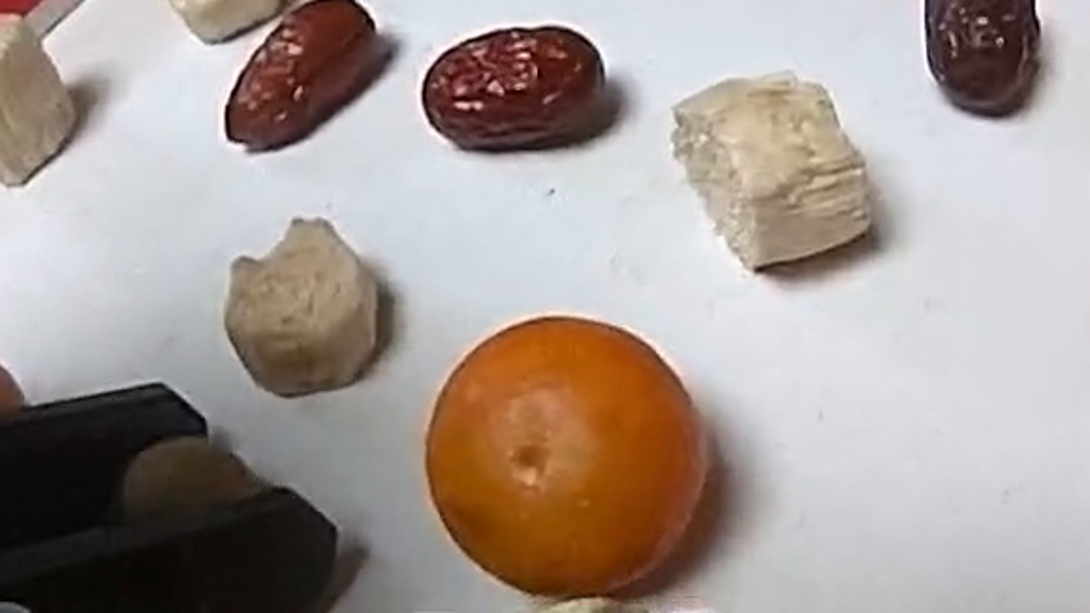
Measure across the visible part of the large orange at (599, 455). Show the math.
Real size ~ 3.1 cm
Edge pixels: (425, 455), (707, 455)
Size in pixels = 707 - 425 = 282 px
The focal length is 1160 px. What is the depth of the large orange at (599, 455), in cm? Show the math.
Depth = focal length * real size / size in pixels = 1160 * 3.1 / 282 = 12.8 cm
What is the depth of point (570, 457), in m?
0.122
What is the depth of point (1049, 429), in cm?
13.5
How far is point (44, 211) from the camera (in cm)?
20.8
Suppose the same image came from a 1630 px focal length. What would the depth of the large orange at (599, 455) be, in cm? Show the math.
Depth = focal length * real size / size in pixels = 1630 * 3.1 / 282 = 17.9 cm
